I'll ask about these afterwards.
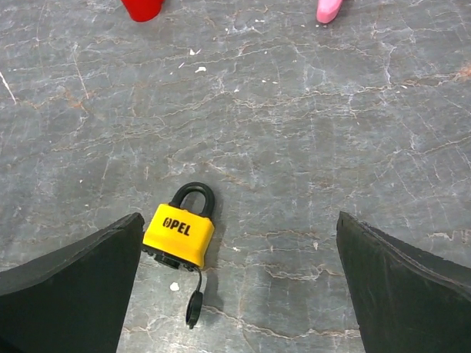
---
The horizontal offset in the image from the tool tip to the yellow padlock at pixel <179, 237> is 4 centimetres to the left.
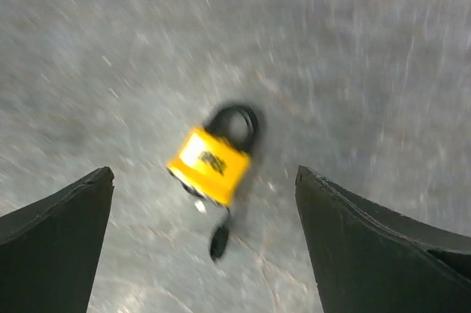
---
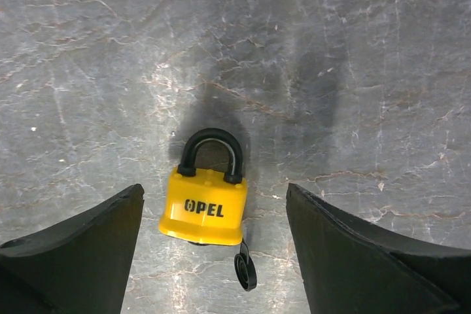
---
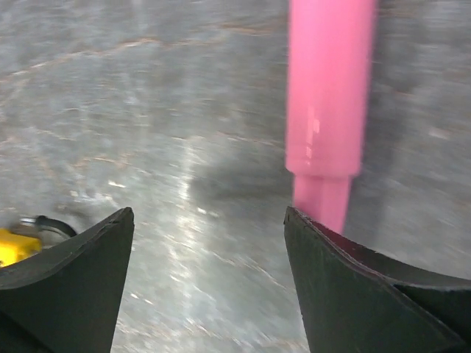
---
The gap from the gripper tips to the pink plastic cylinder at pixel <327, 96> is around 7 centimetres.
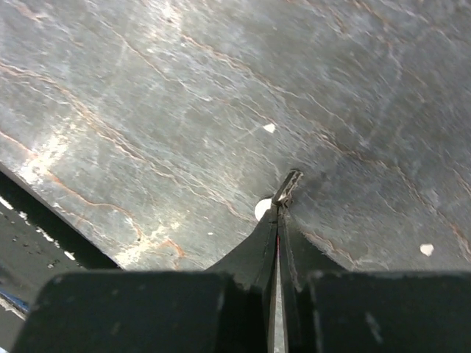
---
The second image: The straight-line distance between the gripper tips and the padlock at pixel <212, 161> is 7 centimetres.
